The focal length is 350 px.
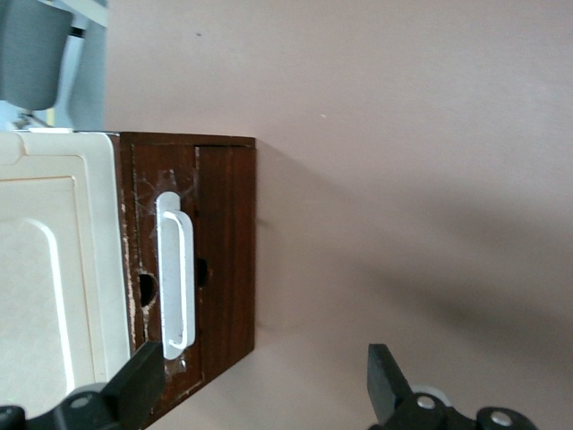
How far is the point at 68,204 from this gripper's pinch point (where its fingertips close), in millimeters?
257

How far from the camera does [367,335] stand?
1.500ft

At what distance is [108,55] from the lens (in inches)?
26.69

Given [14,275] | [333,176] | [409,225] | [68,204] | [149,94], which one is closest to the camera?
[14,275]

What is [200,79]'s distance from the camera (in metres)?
0.546

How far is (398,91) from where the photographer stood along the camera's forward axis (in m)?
0.378

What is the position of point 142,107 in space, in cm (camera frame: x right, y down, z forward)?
(-27.4, -21.0, 64.5)

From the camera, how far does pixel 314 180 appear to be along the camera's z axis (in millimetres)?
460

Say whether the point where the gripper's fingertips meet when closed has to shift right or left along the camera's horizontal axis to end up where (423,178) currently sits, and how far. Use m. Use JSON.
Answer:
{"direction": "right", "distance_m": 0.159}

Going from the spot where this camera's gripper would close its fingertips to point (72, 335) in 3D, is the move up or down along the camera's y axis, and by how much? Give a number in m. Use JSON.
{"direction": "down", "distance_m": 0.062}

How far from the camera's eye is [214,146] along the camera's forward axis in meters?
0.440

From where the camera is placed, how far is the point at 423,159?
0.376 meters

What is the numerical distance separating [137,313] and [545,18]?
488mm

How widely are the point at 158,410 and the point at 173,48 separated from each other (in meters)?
0.540

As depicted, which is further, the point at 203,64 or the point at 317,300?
the point at 203,64

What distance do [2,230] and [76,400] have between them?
25.5 cm

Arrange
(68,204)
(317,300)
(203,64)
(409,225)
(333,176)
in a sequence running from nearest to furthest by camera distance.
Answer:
(68,204)
(409,225)
(333,176)
(317,300)
(203,64)

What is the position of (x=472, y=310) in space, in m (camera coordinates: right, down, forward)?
(0.199, 0.098, 0.376)

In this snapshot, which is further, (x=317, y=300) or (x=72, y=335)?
(x=317, y=300)

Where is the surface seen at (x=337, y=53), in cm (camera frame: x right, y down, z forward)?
(5.7, -19.7, 40.9)

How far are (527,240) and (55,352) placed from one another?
46.9 centimetres

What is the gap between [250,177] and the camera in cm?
50.3

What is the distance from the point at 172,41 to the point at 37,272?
0.430 metres

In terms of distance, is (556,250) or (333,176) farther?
(333,176)

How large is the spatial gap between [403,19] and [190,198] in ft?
1.013

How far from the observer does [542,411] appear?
0.355 metres

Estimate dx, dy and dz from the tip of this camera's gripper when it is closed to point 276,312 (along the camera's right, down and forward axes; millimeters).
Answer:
(-9, 92, 381)
